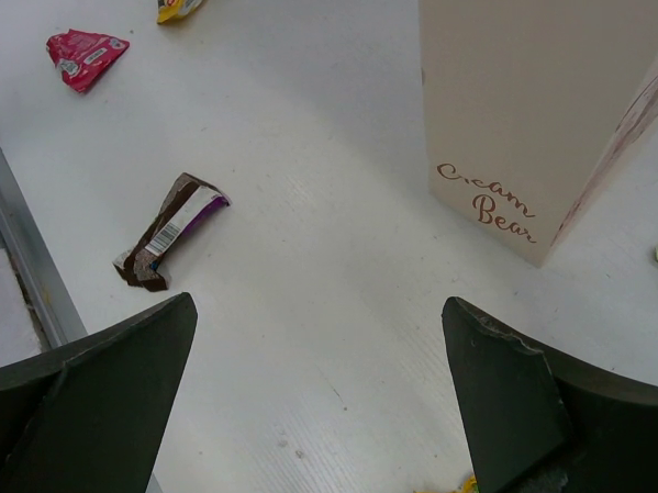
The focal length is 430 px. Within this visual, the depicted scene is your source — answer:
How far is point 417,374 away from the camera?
322 mm

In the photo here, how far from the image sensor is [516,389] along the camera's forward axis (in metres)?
0.090

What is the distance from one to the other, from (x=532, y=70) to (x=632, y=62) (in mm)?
45

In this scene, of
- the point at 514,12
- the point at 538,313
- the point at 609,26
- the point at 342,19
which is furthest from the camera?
the point at 342,19

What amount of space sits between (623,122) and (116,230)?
0.425 meters

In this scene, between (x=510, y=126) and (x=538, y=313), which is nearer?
(x=510, y=126)

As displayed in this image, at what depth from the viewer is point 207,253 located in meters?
0.401

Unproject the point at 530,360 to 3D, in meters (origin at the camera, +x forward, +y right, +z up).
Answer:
(0.088, 0.042, -0.024)

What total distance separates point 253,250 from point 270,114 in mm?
149

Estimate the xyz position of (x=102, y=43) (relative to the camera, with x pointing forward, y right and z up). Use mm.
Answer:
(531, -276, 248)

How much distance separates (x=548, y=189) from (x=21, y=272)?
49.3 cm

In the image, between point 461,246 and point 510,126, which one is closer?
point 510,126

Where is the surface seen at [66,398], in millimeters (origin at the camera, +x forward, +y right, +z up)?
(79, -49, -28)

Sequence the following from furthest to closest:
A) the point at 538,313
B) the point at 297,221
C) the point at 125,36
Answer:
the point at 125,36, the point at 297,221, the point at 538,313

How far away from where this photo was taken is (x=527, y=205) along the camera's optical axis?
283 mm

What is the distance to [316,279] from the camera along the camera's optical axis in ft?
1.209

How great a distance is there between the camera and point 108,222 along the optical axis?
17.35 inches

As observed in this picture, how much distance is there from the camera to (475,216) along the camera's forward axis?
347 mm

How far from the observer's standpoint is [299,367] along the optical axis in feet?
1.127

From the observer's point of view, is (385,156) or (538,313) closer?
(538,313)

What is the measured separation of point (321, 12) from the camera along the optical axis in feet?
1.587

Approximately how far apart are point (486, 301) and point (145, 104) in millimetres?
418

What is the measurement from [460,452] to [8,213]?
0.518 m
